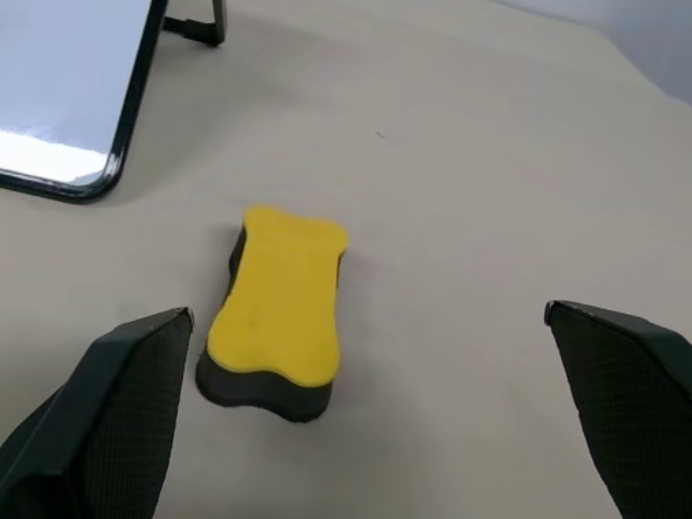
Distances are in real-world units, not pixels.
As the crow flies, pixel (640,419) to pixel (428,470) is 8 cm.
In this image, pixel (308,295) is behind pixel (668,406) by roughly 10 cm.
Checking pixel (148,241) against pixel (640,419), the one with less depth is pixel (640,419).
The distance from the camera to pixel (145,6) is 20 cm.
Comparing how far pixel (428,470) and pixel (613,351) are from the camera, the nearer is pixel (613,351).
